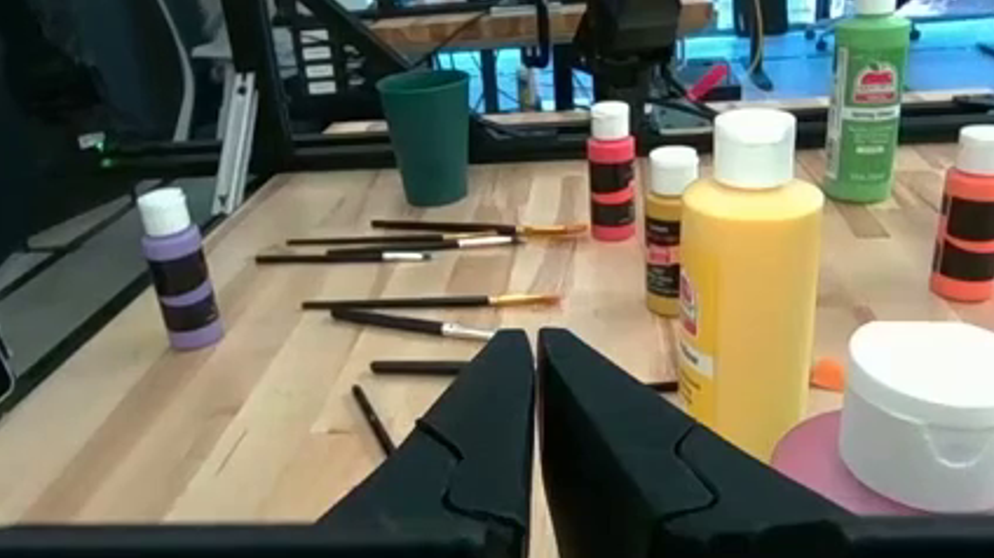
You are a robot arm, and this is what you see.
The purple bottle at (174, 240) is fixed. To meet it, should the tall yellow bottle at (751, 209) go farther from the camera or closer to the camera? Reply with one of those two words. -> farther
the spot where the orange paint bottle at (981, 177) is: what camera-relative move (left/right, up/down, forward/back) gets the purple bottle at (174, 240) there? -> right: 18.2 inches, up: 1.4 inches and back: 1.4 inches
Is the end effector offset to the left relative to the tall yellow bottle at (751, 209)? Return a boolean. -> true
